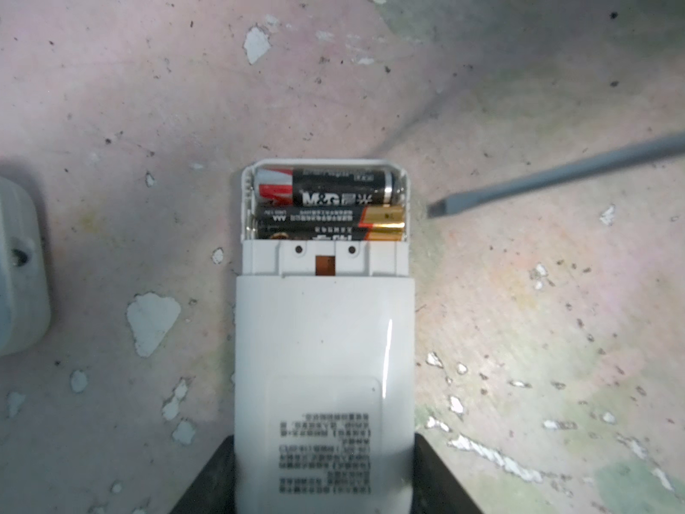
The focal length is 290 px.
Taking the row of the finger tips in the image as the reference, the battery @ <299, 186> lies above it.
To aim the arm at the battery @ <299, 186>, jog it 0 inches to the left and 3 inches up.
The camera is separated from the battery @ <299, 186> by 3 inches.
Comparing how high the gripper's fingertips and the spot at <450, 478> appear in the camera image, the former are higher.
